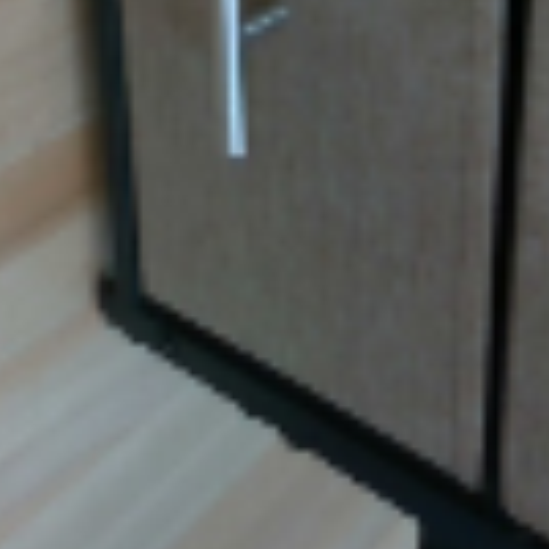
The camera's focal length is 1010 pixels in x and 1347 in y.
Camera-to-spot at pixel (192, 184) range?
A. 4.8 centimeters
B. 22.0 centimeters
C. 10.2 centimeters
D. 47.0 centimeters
D. 47.0 centimeters
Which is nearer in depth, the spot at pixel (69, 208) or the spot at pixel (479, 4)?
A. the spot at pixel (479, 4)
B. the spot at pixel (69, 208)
A. the spot at pixel (479, 4)
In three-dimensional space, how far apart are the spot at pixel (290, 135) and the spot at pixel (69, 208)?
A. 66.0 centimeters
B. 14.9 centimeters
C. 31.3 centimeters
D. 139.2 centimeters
B. 14.9 centimeters
